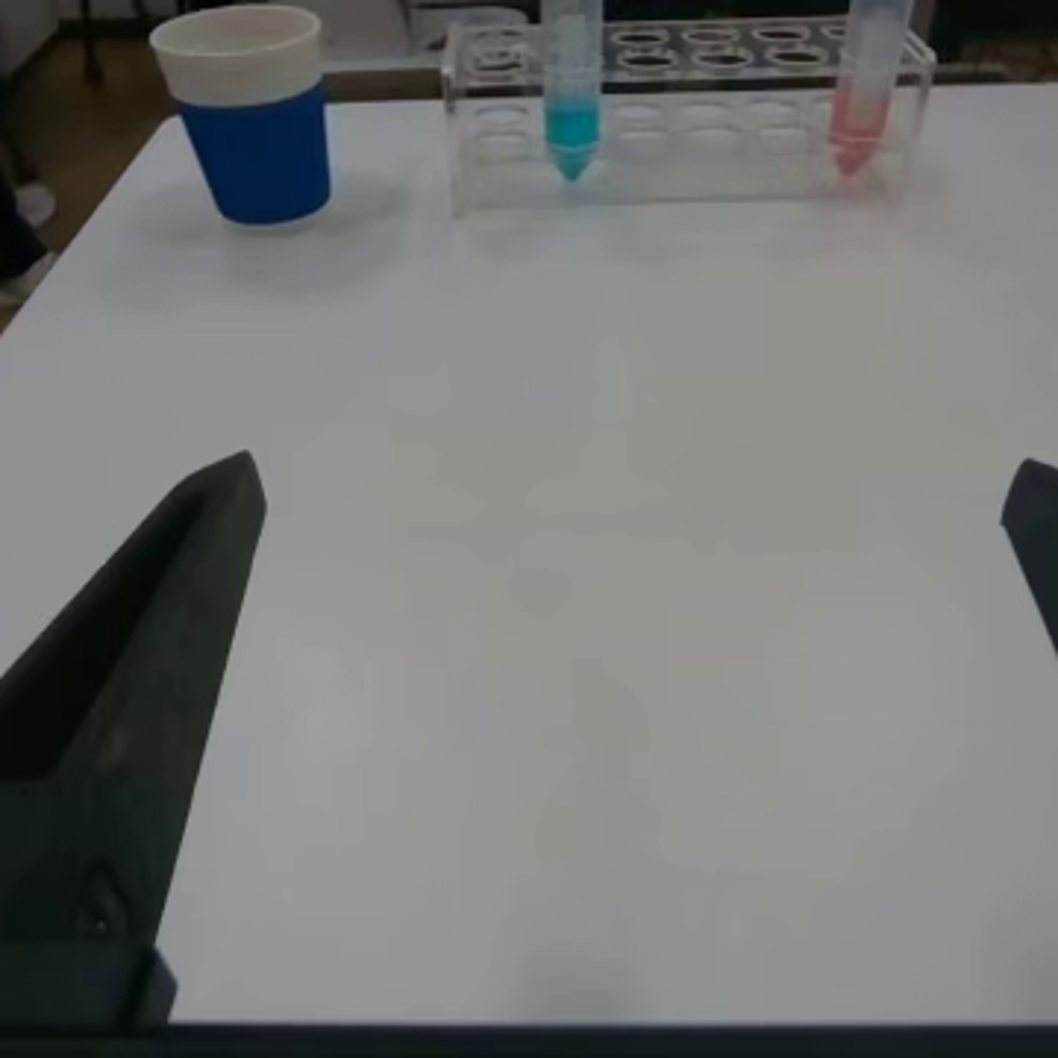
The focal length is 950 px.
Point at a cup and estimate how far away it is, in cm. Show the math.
Position in the image: (239, 54)
Endpoints: (183, 121), (321, 109)
Span in pixels = √((321 - 183)² + (121 - 109)²) = 139 px
Actual span ≈ 6.4 cm
Distance = focal length · actual span / span in pixels = 950 · 6.4 / 139 = 43.7 cm
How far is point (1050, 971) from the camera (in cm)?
21.6
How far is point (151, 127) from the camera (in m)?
2.523
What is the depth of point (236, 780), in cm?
25.7
